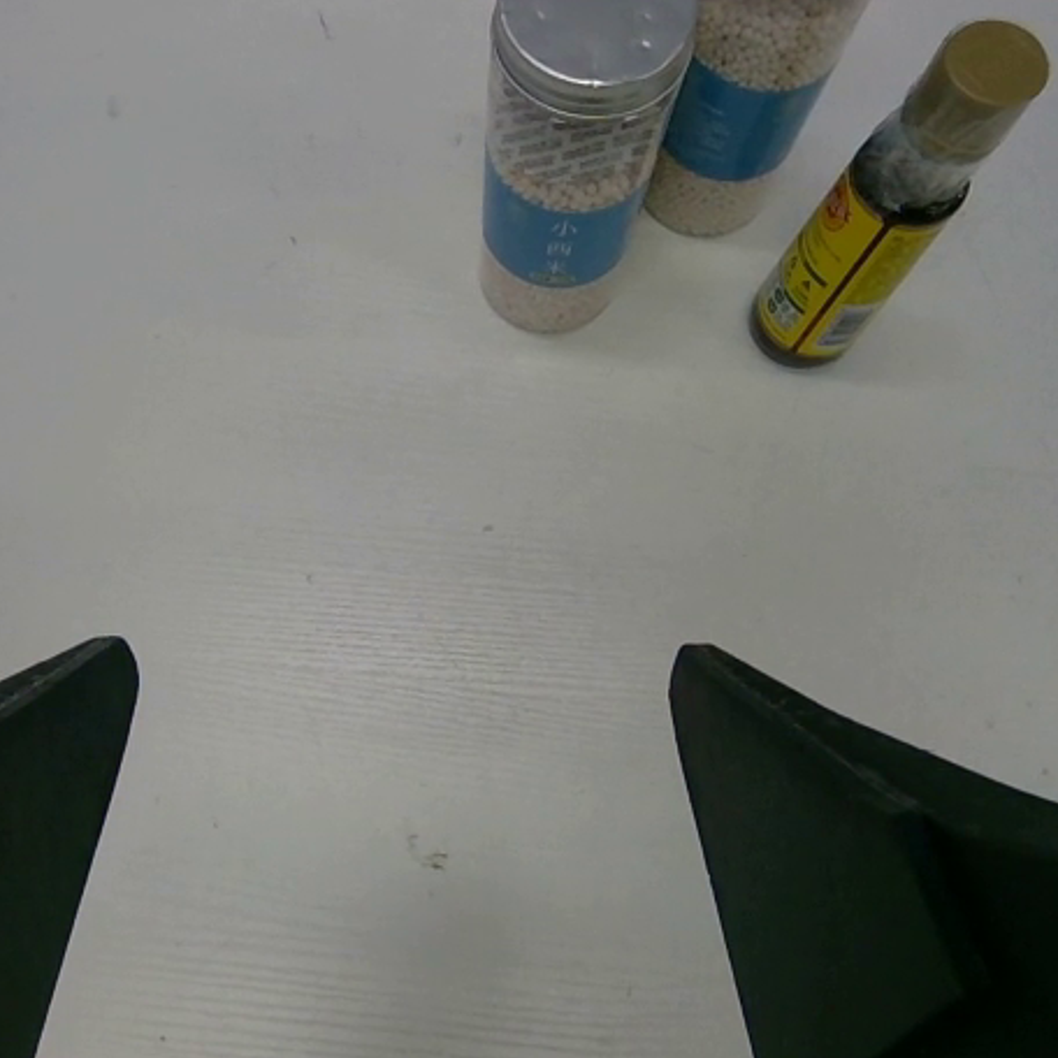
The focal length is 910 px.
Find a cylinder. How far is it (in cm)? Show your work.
Pixel: (574, 158)
Opposite edges: (485, 151), (652, 161)
Size in the image = √((652 − 485)² + (161 − 151)²) = 167 px
Actual size ≈ 5.2 cm
Depth = focal length × actual size / size in the image = 910 × 5.2 / 167 = 28.3 cm
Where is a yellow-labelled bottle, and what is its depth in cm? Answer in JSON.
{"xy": [887, 205], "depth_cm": 27.7}
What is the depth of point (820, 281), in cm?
32.1
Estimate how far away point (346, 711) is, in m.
0.346
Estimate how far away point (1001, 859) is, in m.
0.063
